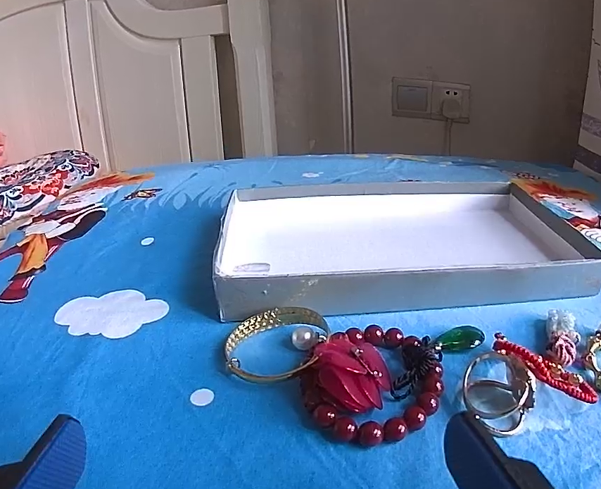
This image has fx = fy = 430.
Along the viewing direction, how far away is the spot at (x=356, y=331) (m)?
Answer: 0.246
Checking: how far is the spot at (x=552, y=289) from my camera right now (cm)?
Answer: 28.0
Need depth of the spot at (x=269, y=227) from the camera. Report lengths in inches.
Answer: 15.4
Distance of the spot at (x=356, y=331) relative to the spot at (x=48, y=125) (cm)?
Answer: 114.7
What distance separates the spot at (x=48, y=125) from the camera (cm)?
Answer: 103.9
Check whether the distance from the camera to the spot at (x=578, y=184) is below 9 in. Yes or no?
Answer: No.
